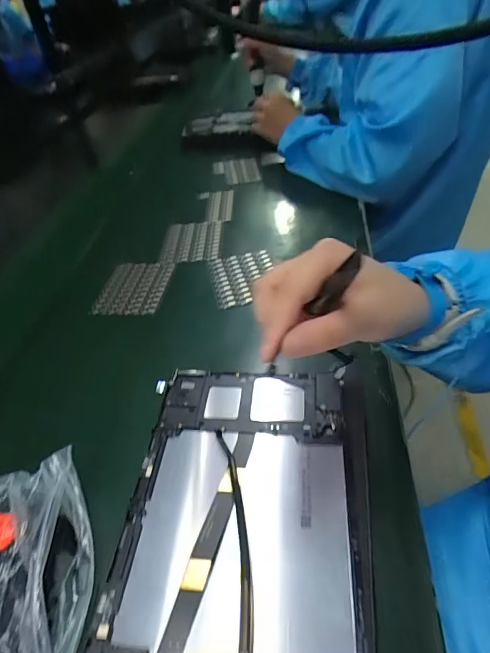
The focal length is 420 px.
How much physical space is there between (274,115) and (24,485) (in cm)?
66.1

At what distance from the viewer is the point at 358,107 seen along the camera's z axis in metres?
0.549

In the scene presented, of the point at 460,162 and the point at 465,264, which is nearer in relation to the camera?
the point at 465,264

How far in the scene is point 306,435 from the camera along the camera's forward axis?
31.1cm

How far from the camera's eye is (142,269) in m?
0.529

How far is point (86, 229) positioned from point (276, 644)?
39.65 inches

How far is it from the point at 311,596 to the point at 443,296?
0.196 meters

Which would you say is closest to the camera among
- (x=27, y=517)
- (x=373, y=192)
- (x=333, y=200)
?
(x=27, y=517)

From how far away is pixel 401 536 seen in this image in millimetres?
365

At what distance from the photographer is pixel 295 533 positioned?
0.258 m

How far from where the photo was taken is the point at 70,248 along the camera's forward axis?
109.0 cm

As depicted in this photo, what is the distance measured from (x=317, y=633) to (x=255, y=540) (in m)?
0.057

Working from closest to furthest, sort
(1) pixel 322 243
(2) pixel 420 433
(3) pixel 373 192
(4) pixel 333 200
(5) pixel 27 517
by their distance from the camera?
(1) pixel 322 243
(5) pixel 27 517
(3) pixel 373 192
(4) pixel 333 200
(2) pixel 420 433

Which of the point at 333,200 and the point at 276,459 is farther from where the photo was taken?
the point at 333,200

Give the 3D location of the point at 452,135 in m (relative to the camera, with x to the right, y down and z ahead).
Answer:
(0.269, -0.247, 0.540)

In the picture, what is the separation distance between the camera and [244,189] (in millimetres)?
686

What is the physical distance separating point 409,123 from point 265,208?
0.907 feet

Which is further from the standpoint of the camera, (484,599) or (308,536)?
(484,599)

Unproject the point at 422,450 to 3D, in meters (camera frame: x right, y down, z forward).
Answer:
(0.478, 0.335, 1.120)

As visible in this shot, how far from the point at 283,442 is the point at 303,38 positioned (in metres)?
1.377

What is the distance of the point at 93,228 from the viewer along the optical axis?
40.76 inches

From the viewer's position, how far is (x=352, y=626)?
0.220 meters

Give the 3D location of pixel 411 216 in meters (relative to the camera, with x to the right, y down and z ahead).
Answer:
(0.264, -0.173, 0.659)
